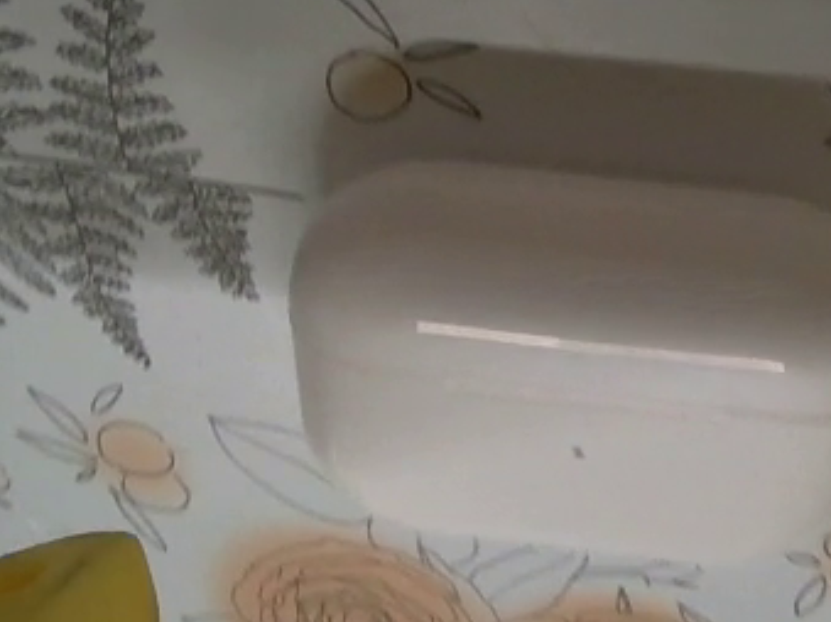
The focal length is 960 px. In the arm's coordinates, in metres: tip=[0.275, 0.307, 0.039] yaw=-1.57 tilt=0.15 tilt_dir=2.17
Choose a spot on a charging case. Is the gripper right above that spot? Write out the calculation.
Charging case: at (594, 353)
Going straight down, the gripper lands at: (542, 538)
Gap right in the picture ≈ 0.004 m
Gap up in the picture ≈ 0.025 m
Picture right, in the arm's axes = (cos(yaw), sin(yaw)) = (cos(-1.57), sin(-1.57)) = (0.001, -1.000)
Picture up, in the arm's axes = (-sin(yaw), cos(yaw)) = (1.000, 0.001)
Move = gap right × picture right + gap up × picture up = 0.004 × (0.001, -1.000) + 0.025 × (1.000, 0.001) = (0.025, -0.004) m
Target = tip + move = (0.275, 0.307) + (0.025, -0.004) = (0.300, 0.303) m
Distance to move = √(0.025² + (-0.004)²) = 0.025 m
Lined up (within 0.02 m)? 0.025 ≥ 0.02, so no
